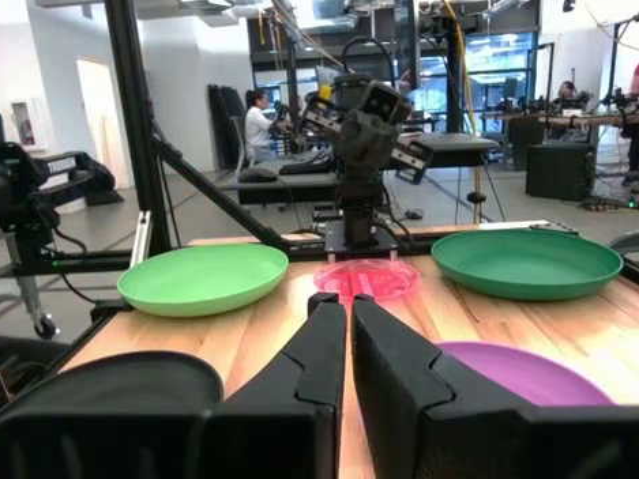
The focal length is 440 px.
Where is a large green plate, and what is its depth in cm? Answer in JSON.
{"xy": [523, 263], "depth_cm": 67.6}
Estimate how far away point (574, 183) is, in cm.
443.7
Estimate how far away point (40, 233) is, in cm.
79.3
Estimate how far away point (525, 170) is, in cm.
531.4
